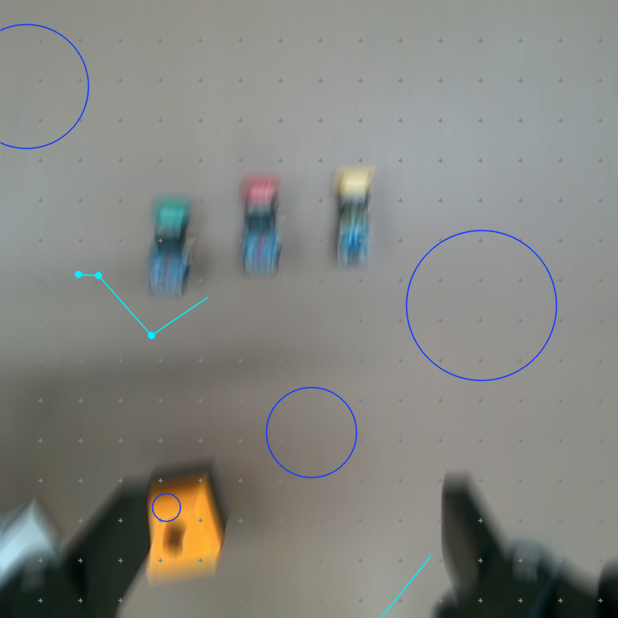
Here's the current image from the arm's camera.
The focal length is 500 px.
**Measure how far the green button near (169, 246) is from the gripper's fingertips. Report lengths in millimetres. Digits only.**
369

